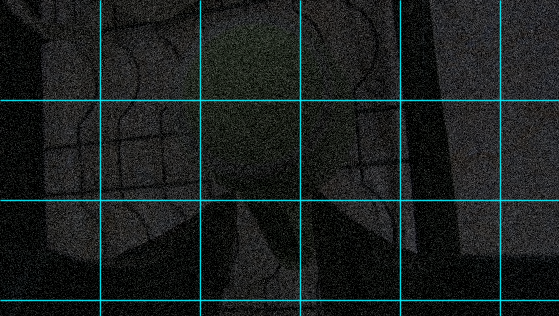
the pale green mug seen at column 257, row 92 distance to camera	89 mm
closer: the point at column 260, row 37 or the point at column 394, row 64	The point at column 260, row 37
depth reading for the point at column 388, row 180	208 mm
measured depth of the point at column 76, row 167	248 mm
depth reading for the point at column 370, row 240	86 mm
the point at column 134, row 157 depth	240 mm
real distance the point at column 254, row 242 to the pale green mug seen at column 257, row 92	158 mm
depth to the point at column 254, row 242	221 mm
